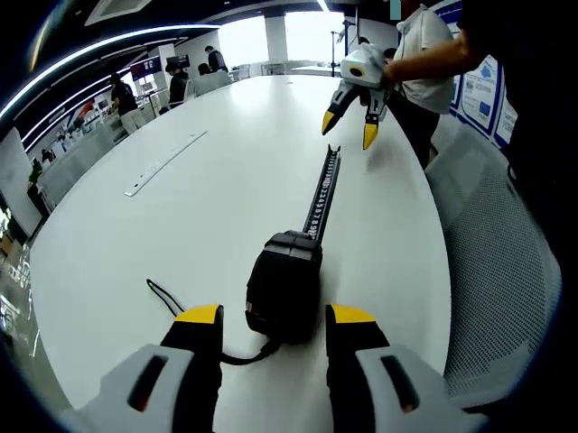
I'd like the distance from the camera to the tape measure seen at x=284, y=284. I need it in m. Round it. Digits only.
0.11
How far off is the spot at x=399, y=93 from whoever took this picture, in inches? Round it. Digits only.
28
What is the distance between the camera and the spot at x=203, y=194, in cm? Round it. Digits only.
29
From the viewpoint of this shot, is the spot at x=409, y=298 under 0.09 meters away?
No
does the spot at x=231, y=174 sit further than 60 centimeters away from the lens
No
